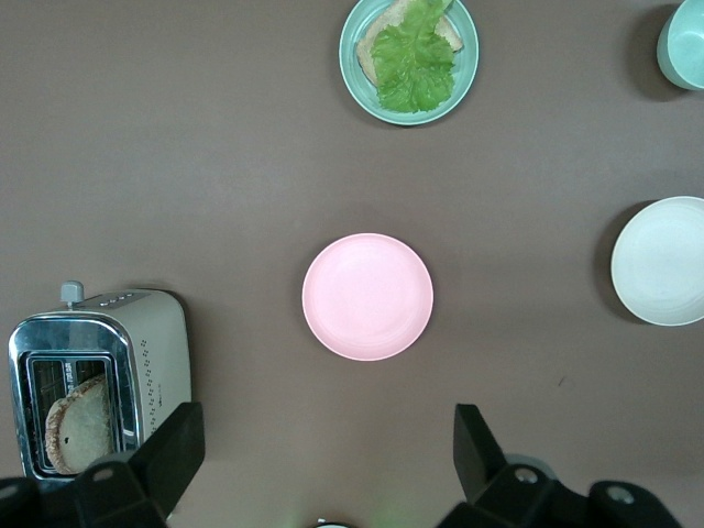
The pink plate @ 367,286 stays put; if you carried the toaster there, would you move it right or left across the image?
=> right
Is the pink plate @ 367,286 over 4.6 inches across? Answer yes or no.
=> yes
In the picture, would the blue plate @ 465,24 be moved right or left to get to the toaster?
=> left
To head to the toaster, should the blue plate @ 465,24 move down or up in the image?
=> down
Direction in the image for moving the blue plate @ 465,24 to the pink plate @ 367,286? Answer up or down.
=> down
